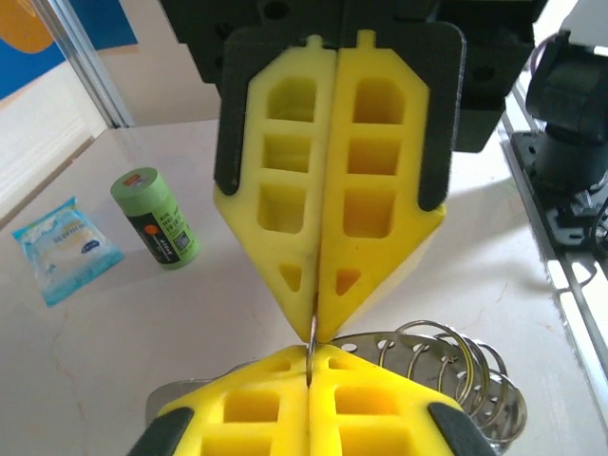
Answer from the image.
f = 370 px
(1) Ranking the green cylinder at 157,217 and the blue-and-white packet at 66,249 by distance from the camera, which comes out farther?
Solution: the blue-and-white packet
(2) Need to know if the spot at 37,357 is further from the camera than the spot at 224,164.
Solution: yes
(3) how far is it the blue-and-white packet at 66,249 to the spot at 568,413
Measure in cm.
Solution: 53.0 cm
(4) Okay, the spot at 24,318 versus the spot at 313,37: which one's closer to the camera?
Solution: the spot at 313,37
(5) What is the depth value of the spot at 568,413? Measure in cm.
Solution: 24.8 cm
